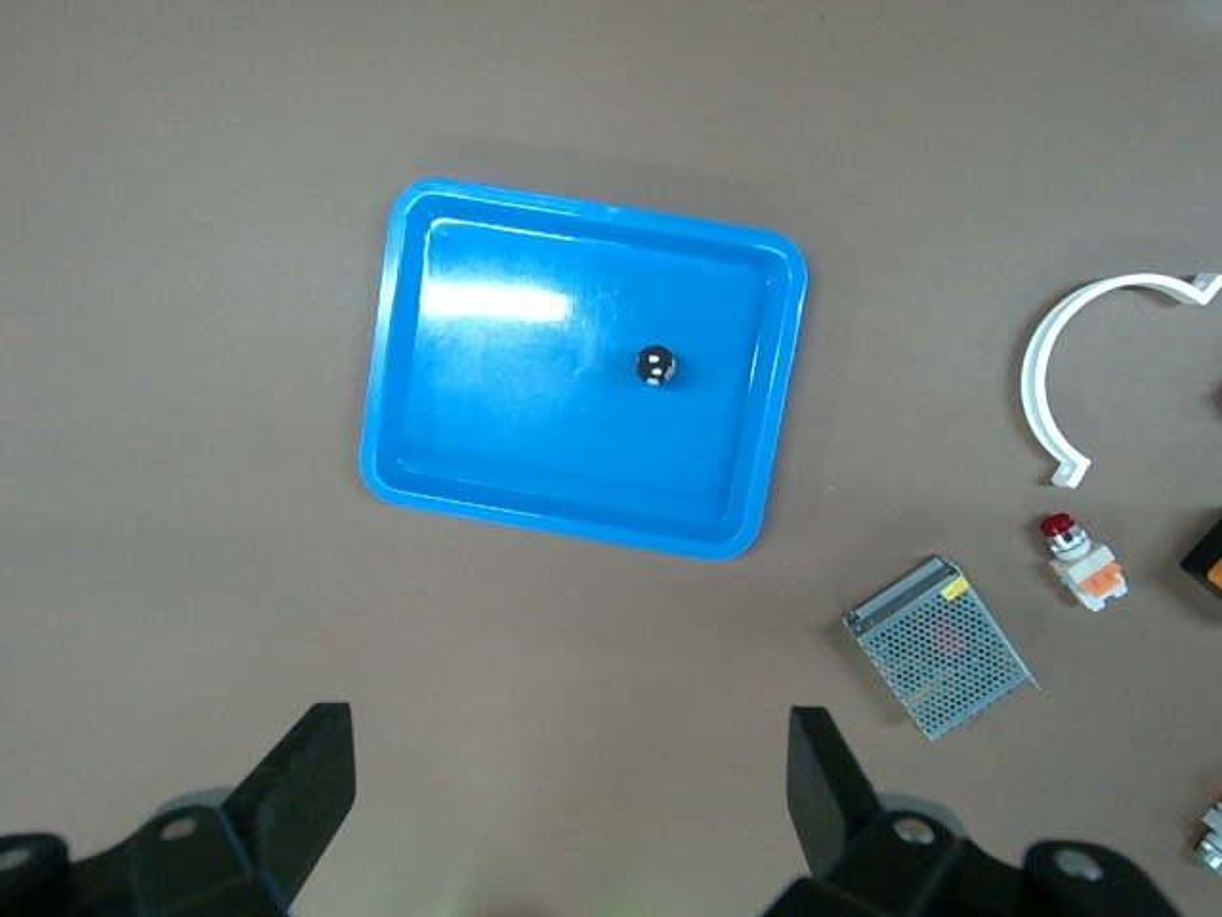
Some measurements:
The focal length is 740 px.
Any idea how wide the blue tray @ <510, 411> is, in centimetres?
33.1 centimetres.
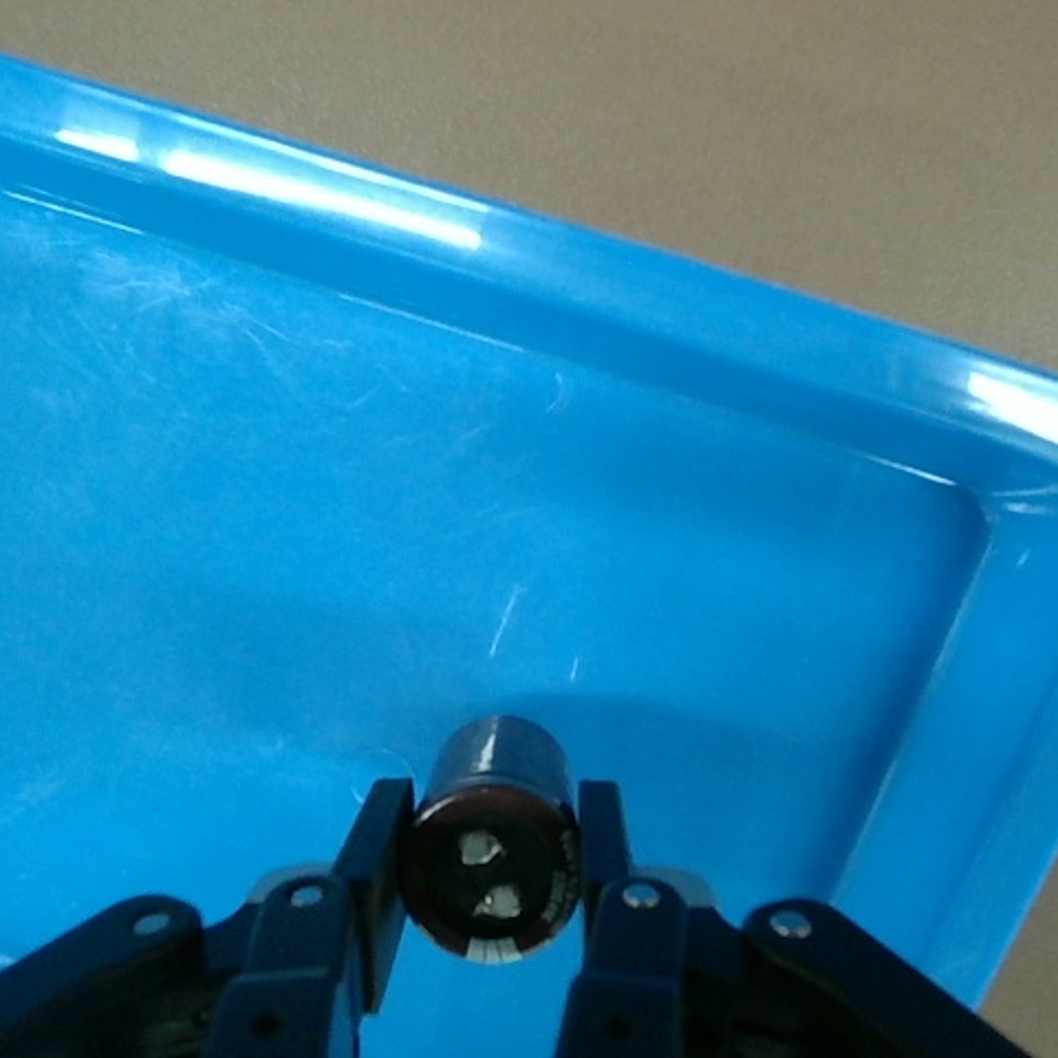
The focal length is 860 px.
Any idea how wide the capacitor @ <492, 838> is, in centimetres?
2.8 centimetres.
